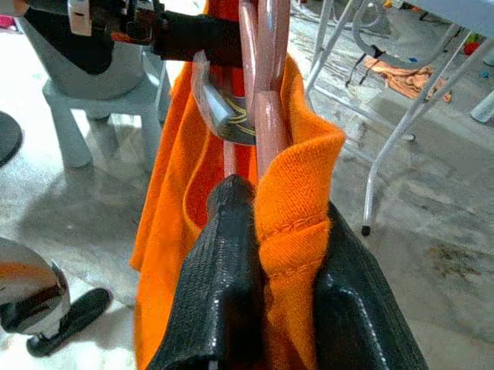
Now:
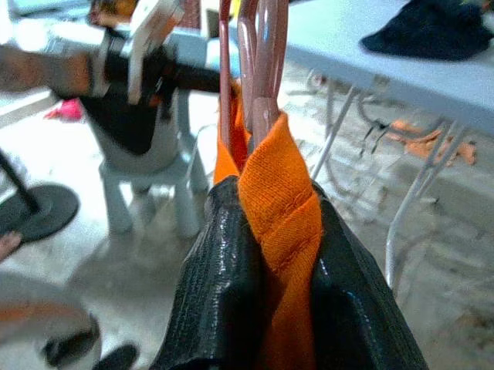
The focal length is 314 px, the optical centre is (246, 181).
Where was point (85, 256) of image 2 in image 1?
[36, 195]
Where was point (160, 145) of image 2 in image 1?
[122, 62]
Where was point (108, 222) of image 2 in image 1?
[61, 155]
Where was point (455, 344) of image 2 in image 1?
[422, 274]
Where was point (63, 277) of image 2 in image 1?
[12, 219]
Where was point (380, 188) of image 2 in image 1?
[360, 123]
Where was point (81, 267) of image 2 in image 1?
[33, 207]
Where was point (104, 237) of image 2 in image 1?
[58, 172]
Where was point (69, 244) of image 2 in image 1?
[15, 182]
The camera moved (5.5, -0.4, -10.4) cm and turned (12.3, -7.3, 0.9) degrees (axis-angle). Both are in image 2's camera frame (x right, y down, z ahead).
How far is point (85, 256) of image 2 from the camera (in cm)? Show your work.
Same point in image 1: (36, 195)
Lens distortion: small
Corrected for the turn = (36, 195) rotated by (-12.3, 7.3, -0.9) degrees = (85, 264)
Shift in y = 264 - 256 = 8 px, too small to triangulate
Depth ≈ 107.6 cm
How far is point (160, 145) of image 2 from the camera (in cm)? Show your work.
Same point in image 1: (122, 62)
Lens distortion: small
Corrected for the turn = (122, 62) rotated by (-12.3, 7.3, -0.9) degrees = (170, 139)
Shift in x = 170 - 160 = 10 px
Pixels from centre = 170 - 246 = -76 px
Depth = (focal length × move right - pixels from centre × move ahead) / shift = (314 × 5.5 - (-76) × (-10.4)) / 10 = (1727 - 790.4) / 10 = 936.6 / 10 = 93.7 cm
